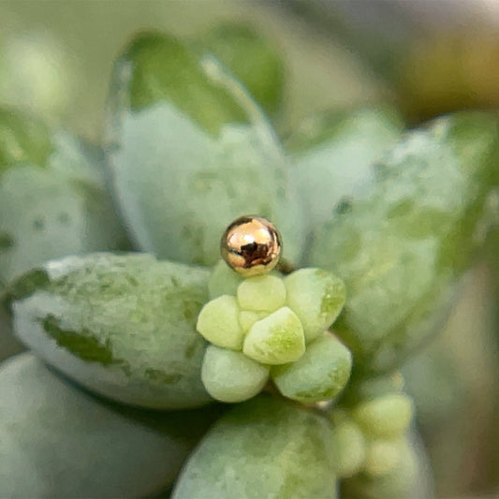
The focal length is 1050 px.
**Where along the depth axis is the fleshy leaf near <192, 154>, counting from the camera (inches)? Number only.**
2.2

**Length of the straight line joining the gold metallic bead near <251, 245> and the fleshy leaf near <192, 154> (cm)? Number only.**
0.9

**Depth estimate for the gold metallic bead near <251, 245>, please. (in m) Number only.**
0.050

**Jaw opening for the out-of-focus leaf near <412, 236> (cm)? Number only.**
0.7

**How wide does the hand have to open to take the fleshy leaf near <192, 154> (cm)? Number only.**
0.9

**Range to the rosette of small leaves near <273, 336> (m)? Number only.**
0.049

